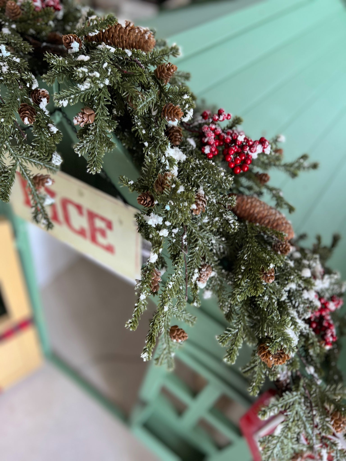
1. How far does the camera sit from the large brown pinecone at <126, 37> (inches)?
The camera is 22.3 in from the large brown pinecone at <126, 37>.
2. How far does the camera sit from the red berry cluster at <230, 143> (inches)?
The camera is 22.7 in from the red berry cluster at <230, 143>.
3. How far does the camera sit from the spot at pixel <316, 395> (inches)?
The camera is 24.2 in from the spot at pixel <316, 395>.
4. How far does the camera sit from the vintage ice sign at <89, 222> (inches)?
The camera is 29.9 in from the vintage ice sign at <89, 222>.
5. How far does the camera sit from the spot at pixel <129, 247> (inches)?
The camera is 28.6 in from the spot at pixel <129, 247>.
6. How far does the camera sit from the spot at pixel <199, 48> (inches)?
The camera is 39.6 in from the spot at pixel <199, 48>.
